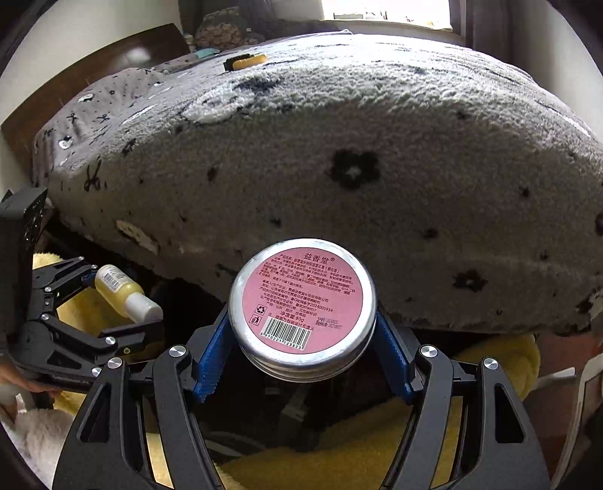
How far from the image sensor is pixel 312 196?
14.2cm

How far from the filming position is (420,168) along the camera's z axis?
0.365ft

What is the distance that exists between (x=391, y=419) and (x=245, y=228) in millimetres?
312

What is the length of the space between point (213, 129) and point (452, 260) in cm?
19.6

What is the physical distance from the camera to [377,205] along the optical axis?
0.131 metres

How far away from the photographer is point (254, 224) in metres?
0.175

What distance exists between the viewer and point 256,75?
169 millimetres

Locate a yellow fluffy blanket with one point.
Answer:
(358, 452)

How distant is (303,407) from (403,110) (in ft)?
1.514

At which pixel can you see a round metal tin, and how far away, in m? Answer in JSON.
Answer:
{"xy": [303, 307], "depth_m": 0.093}

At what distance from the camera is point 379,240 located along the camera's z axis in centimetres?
14.7

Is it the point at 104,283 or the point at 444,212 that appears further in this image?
the point at 104,283

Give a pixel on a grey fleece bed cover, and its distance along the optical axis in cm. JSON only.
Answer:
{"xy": [339, 151], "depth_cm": 12.4}

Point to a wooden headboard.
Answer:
[94, 64]

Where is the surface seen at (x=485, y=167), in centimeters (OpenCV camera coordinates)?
(10.5, -4.5, 9.5)

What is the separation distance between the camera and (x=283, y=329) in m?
0.087

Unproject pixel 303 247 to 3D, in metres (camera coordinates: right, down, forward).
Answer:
(0.001, 0.000, 0.112)

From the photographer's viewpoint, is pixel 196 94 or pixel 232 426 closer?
pixel 196 94

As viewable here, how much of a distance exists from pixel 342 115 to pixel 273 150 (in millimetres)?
48

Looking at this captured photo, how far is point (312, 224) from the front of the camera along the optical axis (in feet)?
0.513

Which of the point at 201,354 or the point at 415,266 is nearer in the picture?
the point at 201,354
